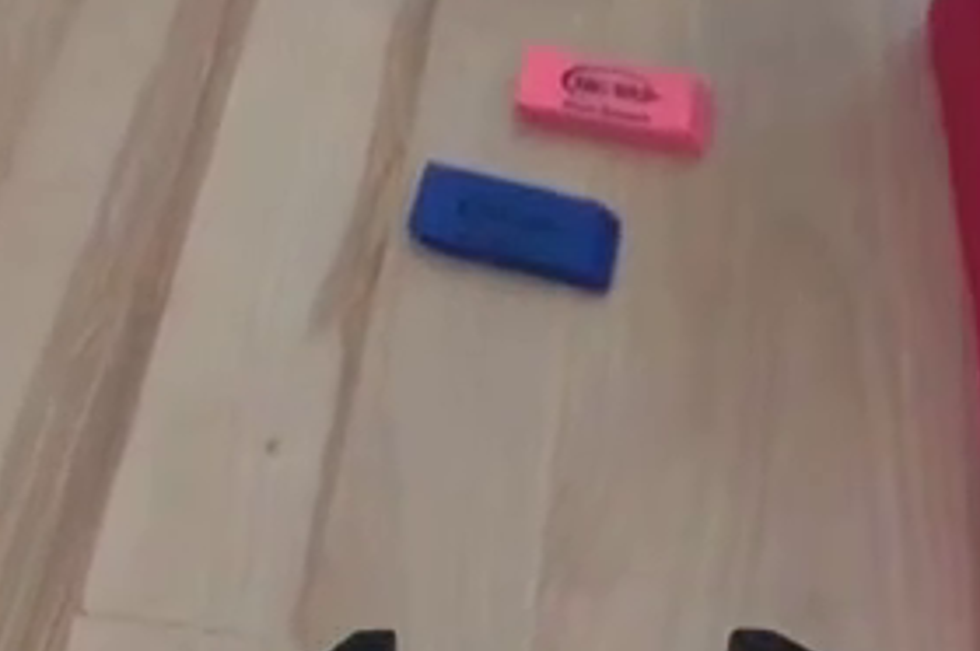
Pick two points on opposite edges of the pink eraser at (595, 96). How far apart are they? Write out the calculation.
True size ~ 4.9 cm
Endpoints: (518, 82), (707, 117)
Size in the image = sqrt((707 - 518)**2 + (117 - 82)**2) = 192 px
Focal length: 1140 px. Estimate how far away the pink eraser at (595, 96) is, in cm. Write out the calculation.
Depth = focal length * true size / size in the image = 1140 * 4.9 / 192 = 29.1 cm
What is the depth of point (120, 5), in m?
0.300
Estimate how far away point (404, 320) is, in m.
0.265
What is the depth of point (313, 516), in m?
0.245
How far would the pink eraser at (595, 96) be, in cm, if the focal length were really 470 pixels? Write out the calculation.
Depth = focal length * true size / size in the image = 470 * 4.9 / 192 = 12.0 cm
